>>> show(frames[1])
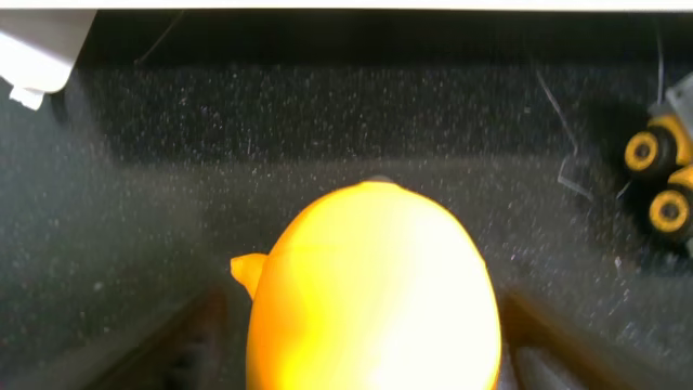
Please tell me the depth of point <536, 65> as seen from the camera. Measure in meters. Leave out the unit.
0.289
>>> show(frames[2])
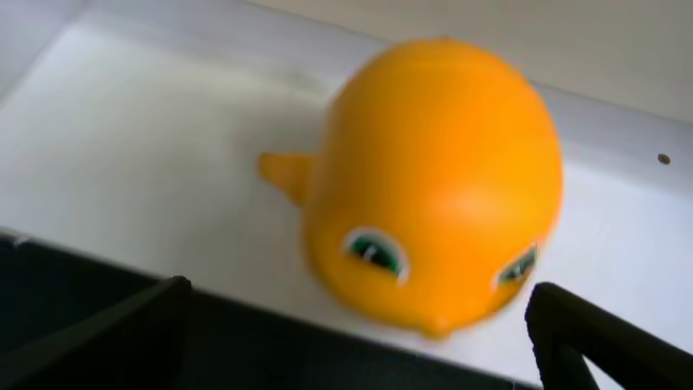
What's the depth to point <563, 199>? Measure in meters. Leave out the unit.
0.211
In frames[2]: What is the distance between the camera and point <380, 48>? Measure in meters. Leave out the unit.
0.252
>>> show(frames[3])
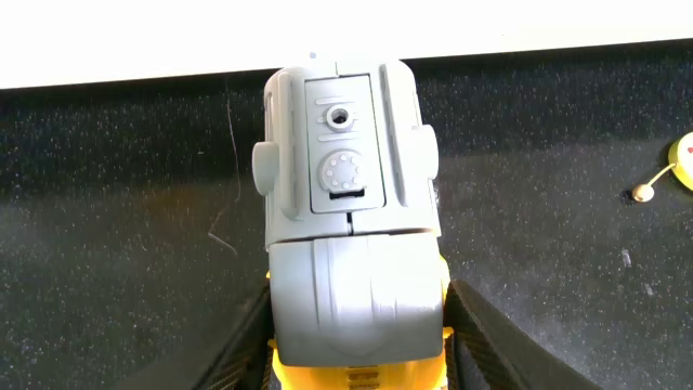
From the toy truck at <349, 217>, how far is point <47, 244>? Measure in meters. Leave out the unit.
0.244
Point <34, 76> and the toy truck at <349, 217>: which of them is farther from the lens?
point <34, 76>
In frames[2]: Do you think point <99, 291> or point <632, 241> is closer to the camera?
point <99, 291>
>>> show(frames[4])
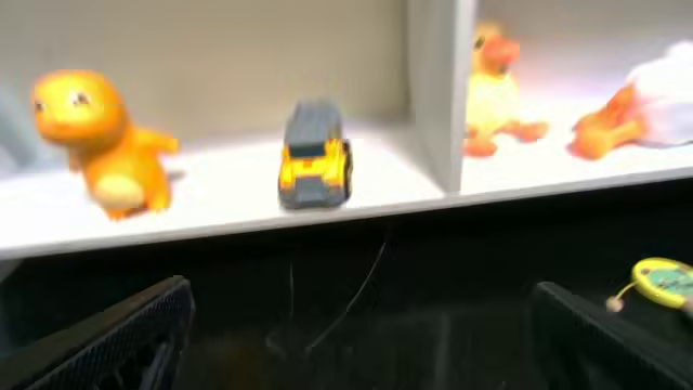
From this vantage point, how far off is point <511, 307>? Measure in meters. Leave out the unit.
0.317
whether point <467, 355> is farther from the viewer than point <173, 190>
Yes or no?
No
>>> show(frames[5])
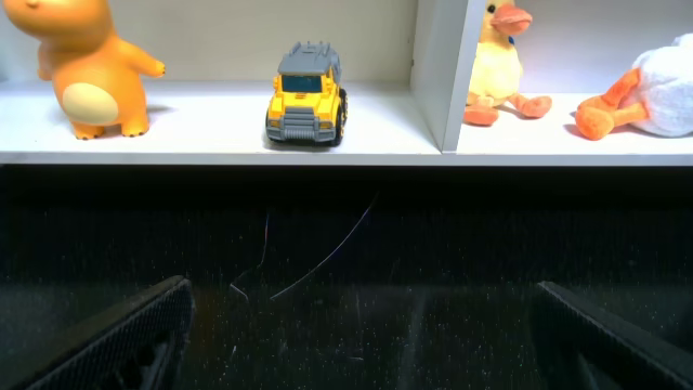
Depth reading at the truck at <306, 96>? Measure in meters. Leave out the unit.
0.275
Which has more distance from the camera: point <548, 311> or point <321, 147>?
point <321, 147>
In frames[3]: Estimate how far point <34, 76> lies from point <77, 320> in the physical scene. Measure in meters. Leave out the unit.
0.146
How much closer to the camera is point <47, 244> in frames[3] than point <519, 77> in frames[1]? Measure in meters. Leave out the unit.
0.052
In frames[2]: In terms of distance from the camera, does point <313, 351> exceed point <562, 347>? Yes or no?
Yes
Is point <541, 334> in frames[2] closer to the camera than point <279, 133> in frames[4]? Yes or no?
Yes
